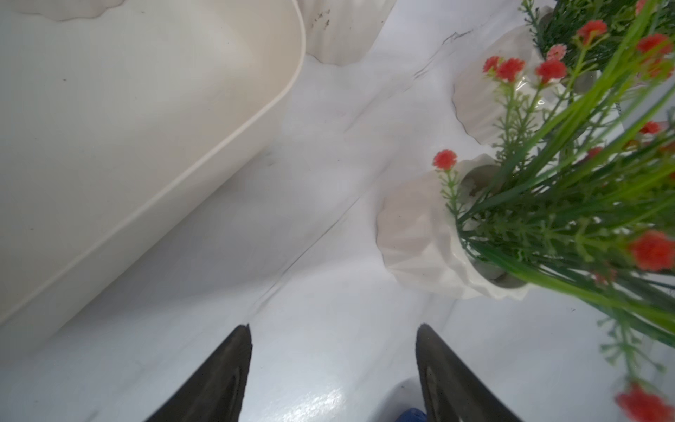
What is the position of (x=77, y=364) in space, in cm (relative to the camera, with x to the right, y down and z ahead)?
(-14.6, 8.5, 13.4)

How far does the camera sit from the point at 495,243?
120mm

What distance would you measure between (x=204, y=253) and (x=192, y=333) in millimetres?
48

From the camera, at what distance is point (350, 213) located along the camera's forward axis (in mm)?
199

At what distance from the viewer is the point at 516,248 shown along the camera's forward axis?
0.11 m

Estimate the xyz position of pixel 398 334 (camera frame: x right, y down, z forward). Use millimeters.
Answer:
(52, 100, 195)

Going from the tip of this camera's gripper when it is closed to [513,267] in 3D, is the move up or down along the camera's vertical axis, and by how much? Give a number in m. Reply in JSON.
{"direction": "up", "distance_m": 0.025}

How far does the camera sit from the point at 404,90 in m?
0.24

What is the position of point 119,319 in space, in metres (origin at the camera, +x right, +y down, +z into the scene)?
(-0.130, 0.064, 0.143)

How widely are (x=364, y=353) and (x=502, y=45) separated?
0.27 metres

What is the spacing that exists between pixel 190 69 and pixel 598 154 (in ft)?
0.79

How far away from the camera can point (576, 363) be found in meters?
0.25

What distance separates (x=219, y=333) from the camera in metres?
0.16

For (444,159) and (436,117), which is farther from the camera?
(436,117)

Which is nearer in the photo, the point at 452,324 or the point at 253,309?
the point at 253,309

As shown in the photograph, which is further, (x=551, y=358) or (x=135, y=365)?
(x=551, y=358)

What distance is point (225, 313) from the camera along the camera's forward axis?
0.526 feet

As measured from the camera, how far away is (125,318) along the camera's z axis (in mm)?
144

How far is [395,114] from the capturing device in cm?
23.1

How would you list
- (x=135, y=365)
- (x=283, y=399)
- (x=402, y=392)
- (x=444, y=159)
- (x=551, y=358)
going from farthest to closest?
(x=551, y=358), (x=402, y=392), (x=283, y=399), (x=135, y=365), (x=444, y=159)

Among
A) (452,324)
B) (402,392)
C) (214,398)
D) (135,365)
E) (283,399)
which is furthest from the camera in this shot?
(452,324)

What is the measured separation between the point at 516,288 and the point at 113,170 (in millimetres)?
258

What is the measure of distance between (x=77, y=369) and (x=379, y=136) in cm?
25.4

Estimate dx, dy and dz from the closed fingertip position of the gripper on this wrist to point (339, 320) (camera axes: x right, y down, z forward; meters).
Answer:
(0.003, 0.032, 0.087)

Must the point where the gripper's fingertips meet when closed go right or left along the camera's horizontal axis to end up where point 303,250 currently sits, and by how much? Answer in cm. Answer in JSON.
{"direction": "left", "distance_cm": 2.4}

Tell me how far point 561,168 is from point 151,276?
0.23 meters

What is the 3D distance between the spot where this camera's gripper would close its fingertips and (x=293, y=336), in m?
0.09
